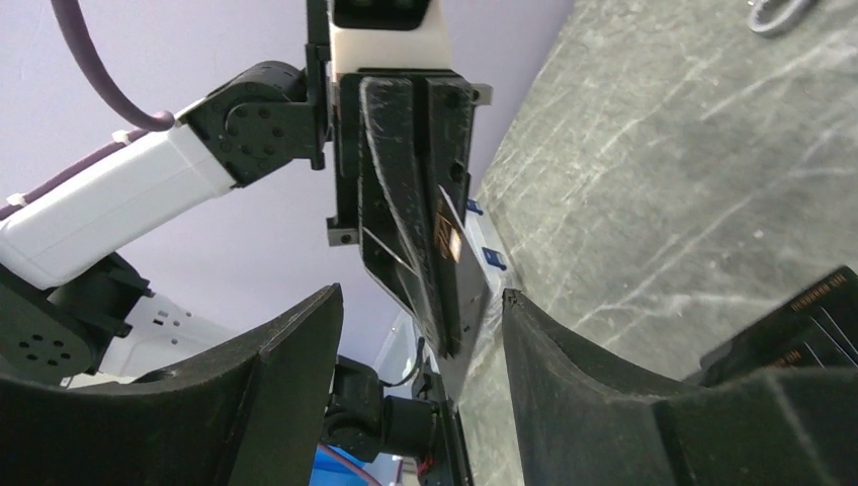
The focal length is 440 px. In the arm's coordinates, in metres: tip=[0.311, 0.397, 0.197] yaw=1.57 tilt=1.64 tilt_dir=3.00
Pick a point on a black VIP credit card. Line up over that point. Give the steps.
Black VIP credit card: pixel (802, 336)
Where the gripper would land: (782, 414)
Offset right in the image: about 0.030 m
Offset up in the image: about 0.022 m
Image right, in the arm's axes = (cos(yaw), sin(yaw)) = (cos(1.57), sin(1.57)) = (0.001, 1.000)
Image up, in the arm's axes = (-sin(yaw), cos(yaw)) = (-1.000, 0.001)
Move = offset right * image right + offset up * image up = 0.030 * (0.001, 1.000) + 0.022 * (-1.000, 0.001) = (-0.022, 0.030) m
New position = tip + move = (0.311, 0.397) + (-0.022, 0.030) = (0.289, 0.427) m
Length of the move = sqrt((-0.022)^2 + 0.030^2) = 0.037 m
Lined up before the move (within 0.02 m)? 0.037 >= 0.02, so no
